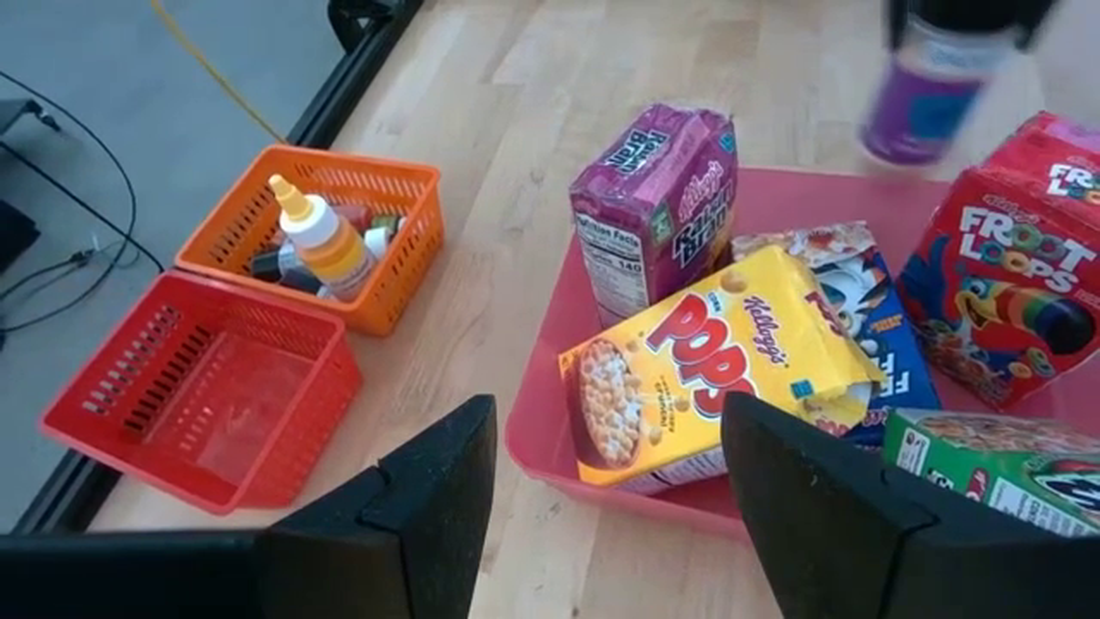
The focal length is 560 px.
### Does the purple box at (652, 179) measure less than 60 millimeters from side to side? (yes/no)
no

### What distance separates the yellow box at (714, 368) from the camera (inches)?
In this image, the depth of the yellow box at (714, 368) is roughly 9.2 inches.

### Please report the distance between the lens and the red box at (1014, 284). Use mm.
The depth of the red box at (1014, 284) is 221 millimeters.

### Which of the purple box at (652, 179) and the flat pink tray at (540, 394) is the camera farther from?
Of the two, the purple box at (652, 179) and the flat pink tray at (540, 394), the farther is the flat pink tray.

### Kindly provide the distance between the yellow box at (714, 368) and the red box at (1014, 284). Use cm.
From the yellow box at (714, 368) to the red box at (1014, 284) it is 12.4 centimeters.

